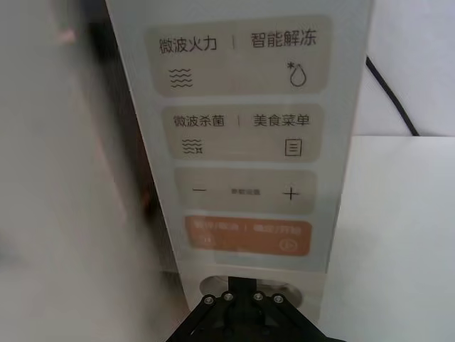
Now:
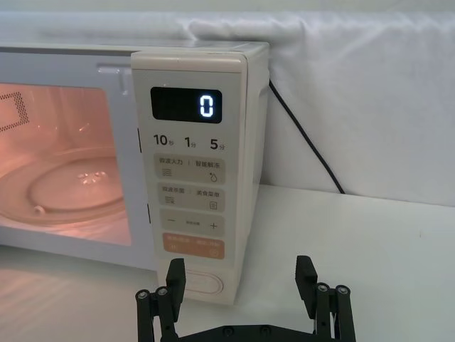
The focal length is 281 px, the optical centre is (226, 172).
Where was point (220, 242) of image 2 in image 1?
[303, 226]
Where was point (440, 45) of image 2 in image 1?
out of view
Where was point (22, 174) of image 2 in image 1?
out of view
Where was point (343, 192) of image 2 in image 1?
[417, 133]
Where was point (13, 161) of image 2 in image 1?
out of view
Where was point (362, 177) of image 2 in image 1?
[448, 110]
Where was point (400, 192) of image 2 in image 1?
out of view
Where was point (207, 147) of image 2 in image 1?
out of view
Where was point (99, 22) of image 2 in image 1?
out of view
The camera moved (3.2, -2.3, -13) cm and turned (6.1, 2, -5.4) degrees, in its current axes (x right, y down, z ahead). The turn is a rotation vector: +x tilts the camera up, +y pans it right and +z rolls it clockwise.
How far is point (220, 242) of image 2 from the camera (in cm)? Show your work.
In image 1: (303, 226)
Lens distortion: small
Corrected for the turn = (303, 226) rotated by (-6.1, -2, 5.4) degrees = (288, 264)
Disparity in x = 288 − 220 = 68 px
Pixels from centre = 288 − 226 = 62 px
Depth = (focal length × move right − pixels from centre × move ahead) / disparity = (281 × 3.2 − 62 × (-13)) / 68 = (899.2 − (-806)) / 68 = 1705.2 / 68 = 25.1 cm
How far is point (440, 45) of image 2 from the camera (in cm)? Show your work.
In image 1: out of view, so can't triangulate
Estimated depth ≈ 38.2 cm
